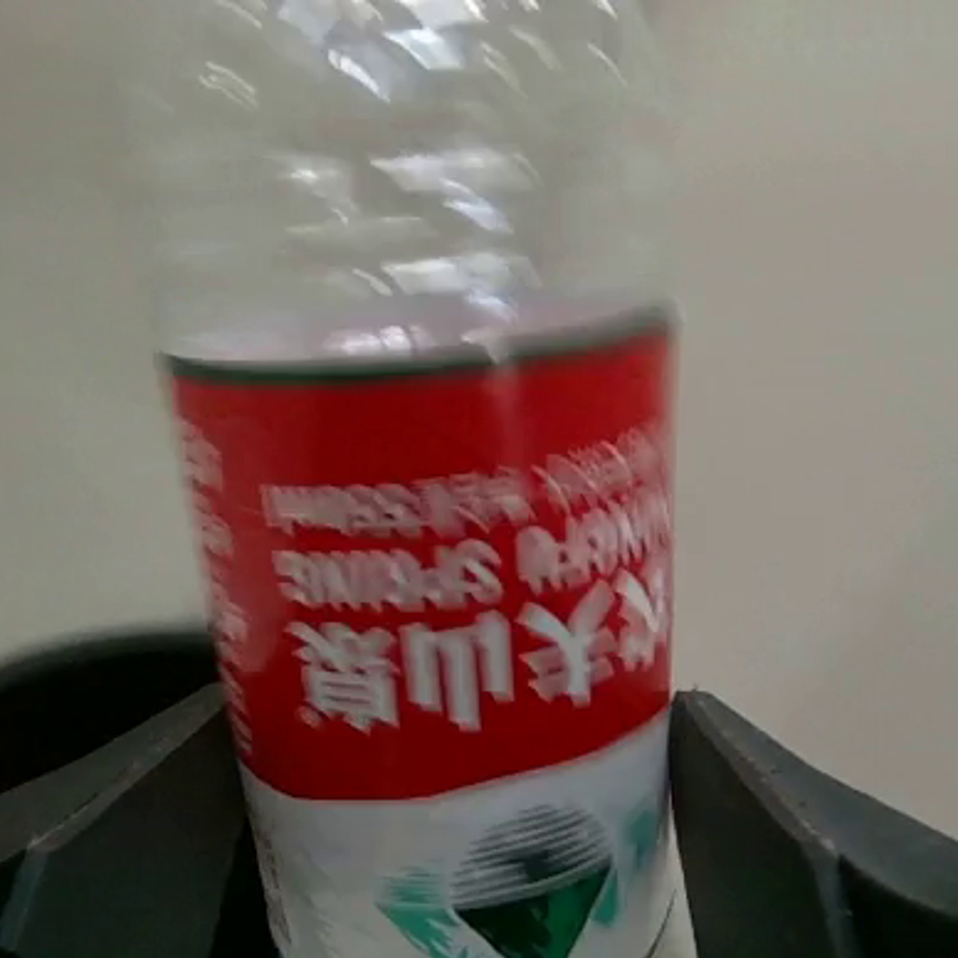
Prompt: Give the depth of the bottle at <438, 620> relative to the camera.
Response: 11.0 centimetres

